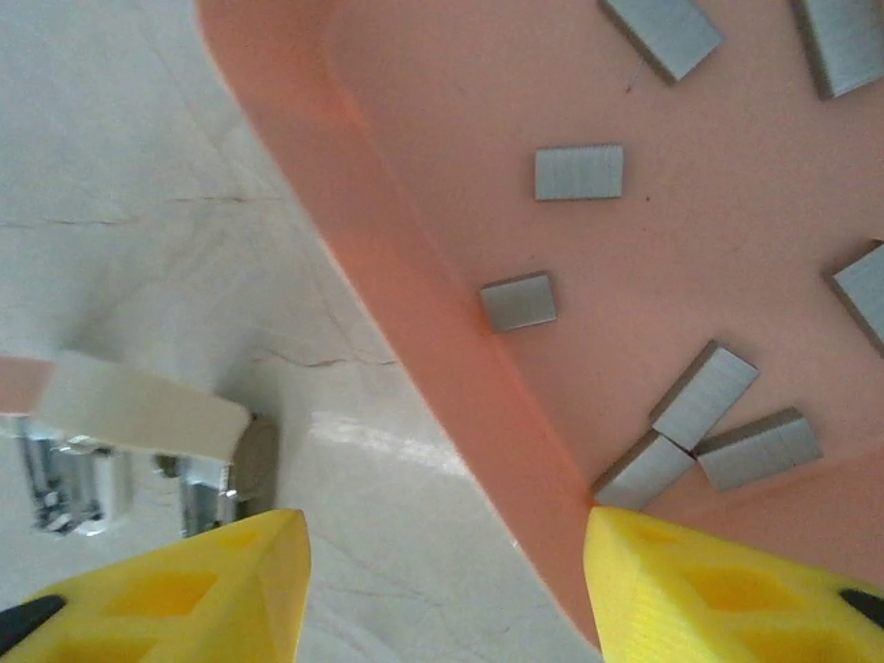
how far is the grey staple strip at (x=778, y=442) in front of gripper along the direction its pointing
Reply in plain English.
Answer: Looks like 4 cm.
Gripper pointing at the grey staple strip at (x=778, y=442) with under 3.8 cm of offset from its axis?
Answer: no
